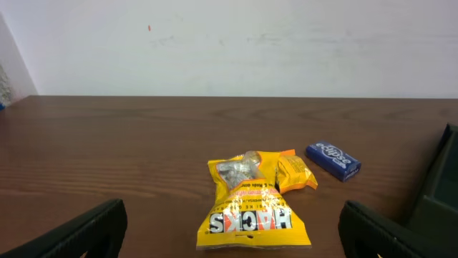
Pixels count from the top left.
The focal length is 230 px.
<question>Which side should I shove the blue Dairy Milk bar from, right or left, so it slides out of the frame across the more distant side edge?</question>
<answer>Right.</answer>
<question>For a grab at the centre of this view, which way should the robot correct to get the blue Dairy Milk bar, left or right?</question>
<answer>Right.</answer>
